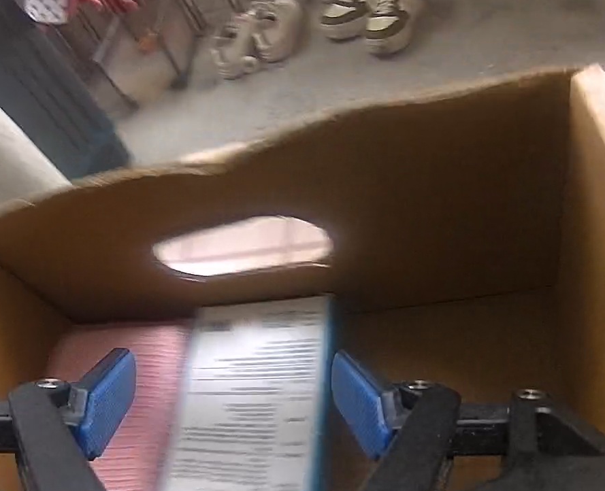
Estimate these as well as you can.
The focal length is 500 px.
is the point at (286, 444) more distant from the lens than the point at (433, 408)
yep

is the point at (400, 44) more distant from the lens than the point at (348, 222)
yep

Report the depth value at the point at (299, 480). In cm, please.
around 18.5 centimeters

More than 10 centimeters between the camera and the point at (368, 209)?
yep

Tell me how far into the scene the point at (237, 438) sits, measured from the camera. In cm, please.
around 20.5 centimeters

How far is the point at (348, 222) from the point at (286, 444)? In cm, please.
around 9.3 centimeters

